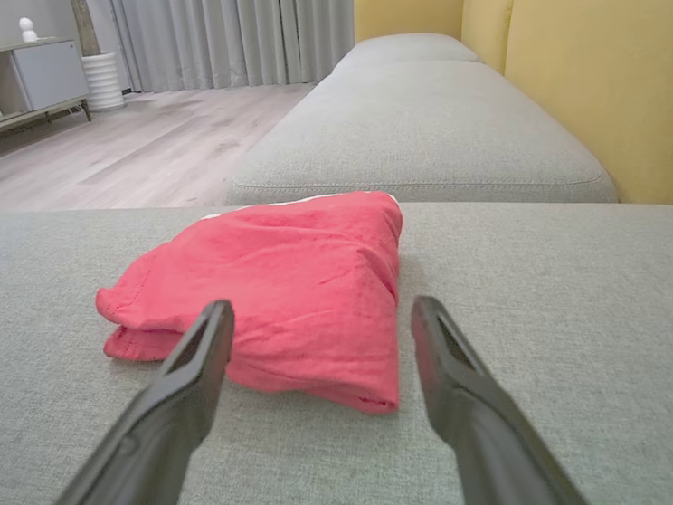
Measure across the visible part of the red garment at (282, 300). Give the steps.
Real size ≈ 16.3 cm
Edges: (97, 297), (395, 303)
Size in pixels = √((395 − 97)² + (303 − 297)²) = 298 px
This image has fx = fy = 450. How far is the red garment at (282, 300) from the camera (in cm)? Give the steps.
Depth = focal length × real size / size in pixels = 450 × 16.3 / 298 = 24.6 cm
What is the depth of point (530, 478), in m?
0.06
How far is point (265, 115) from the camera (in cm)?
258.9
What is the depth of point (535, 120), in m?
0.74
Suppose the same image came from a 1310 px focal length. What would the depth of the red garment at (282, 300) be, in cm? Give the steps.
Depth = focal length × real size / size in pixels = 1310 × 16.3 / 298 = 71.7 cm
